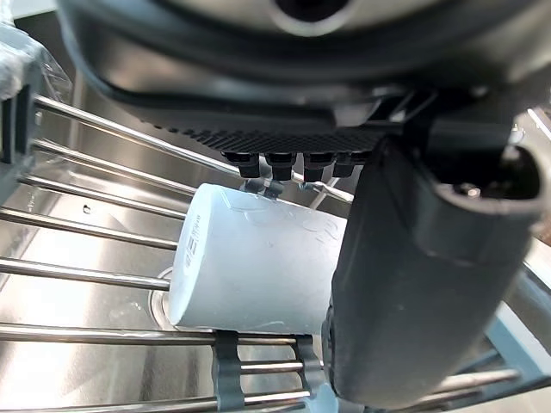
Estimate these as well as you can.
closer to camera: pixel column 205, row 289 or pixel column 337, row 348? Pixel column 337, row 348.
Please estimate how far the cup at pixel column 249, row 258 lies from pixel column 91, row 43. 3.1 inches.
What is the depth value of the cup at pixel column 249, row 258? 4.2 inches.
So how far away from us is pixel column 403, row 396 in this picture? 2.7 inches.
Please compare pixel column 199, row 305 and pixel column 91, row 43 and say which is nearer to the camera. Pixel column 91, row 43.
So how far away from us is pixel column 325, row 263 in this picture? 4.5 inches.
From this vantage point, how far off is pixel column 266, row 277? 4.2 inches.
